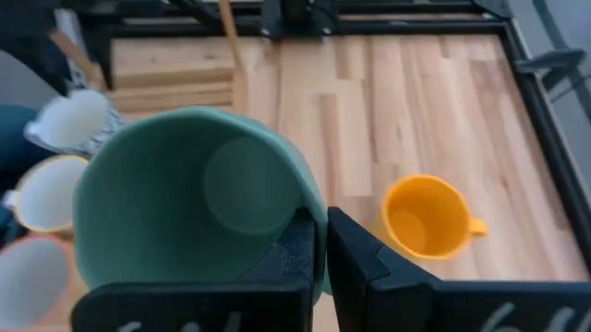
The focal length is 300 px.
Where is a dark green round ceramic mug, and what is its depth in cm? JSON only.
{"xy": [187, 236], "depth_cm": 14.6}
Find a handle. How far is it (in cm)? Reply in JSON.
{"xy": [478, 227], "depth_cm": 31.1}
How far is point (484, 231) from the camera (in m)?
0.312
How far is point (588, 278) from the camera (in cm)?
36.3
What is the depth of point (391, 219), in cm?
39.3
